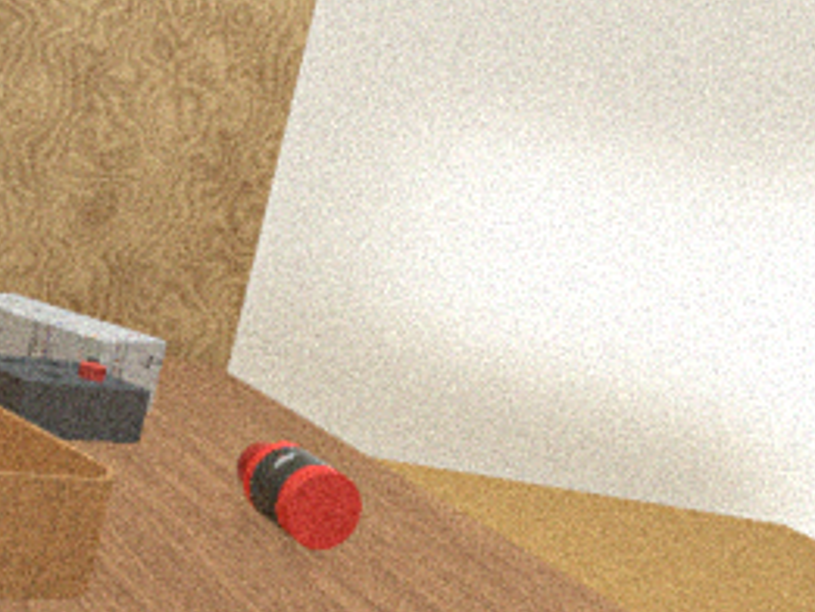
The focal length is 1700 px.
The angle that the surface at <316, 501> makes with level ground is 90°.
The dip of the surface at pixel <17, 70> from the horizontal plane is 90°.
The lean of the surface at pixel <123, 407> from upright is 1°.
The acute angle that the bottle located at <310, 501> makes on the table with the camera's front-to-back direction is 29°.
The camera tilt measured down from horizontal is 4°.
